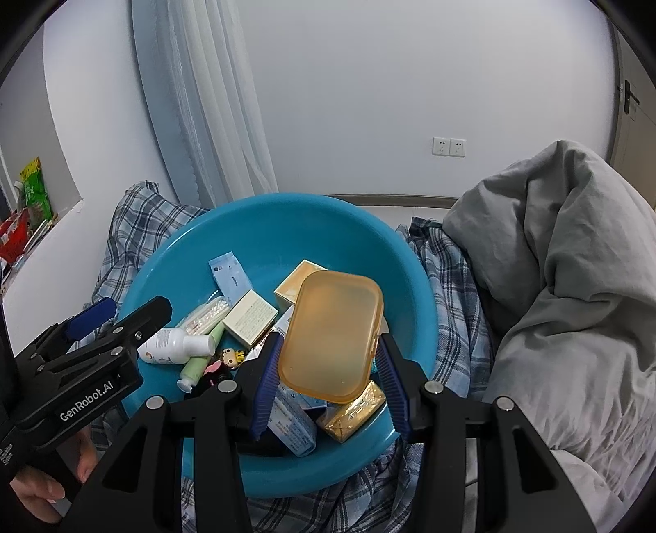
In this image, the depth of pixel (340, 162) is roughly 45.8 inches.
From the viewpoint of this photo, pixel (228, 288) is 12.4 inches away.
The Euclidean distance from pixel (315, 62) to pixel (144, 321) measures 45.9 inches.
